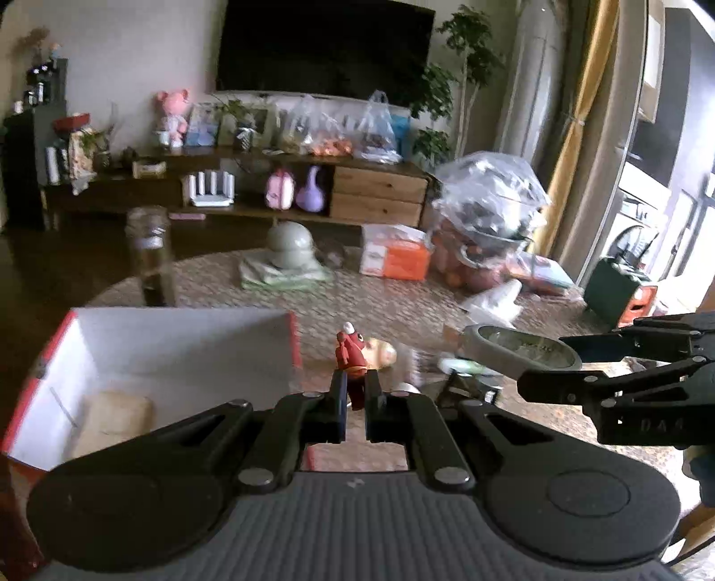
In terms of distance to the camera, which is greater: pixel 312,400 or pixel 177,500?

Pixel 312,400.

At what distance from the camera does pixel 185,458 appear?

60 millimeters.

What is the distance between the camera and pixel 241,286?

580 millimeters.

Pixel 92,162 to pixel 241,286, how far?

2077 millimeters.

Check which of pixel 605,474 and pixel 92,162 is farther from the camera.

Pixel 92,162.

